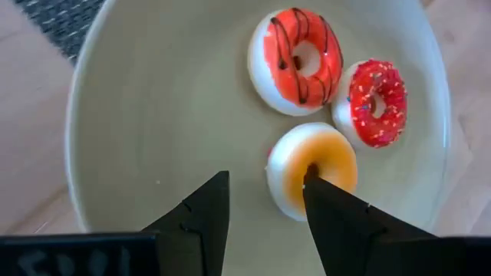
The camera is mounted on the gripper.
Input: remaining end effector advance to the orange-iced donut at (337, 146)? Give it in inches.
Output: 0.7 in
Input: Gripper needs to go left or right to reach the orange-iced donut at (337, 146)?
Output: right
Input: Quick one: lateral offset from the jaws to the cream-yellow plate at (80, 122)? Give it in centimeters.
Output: left: 6.3 cm
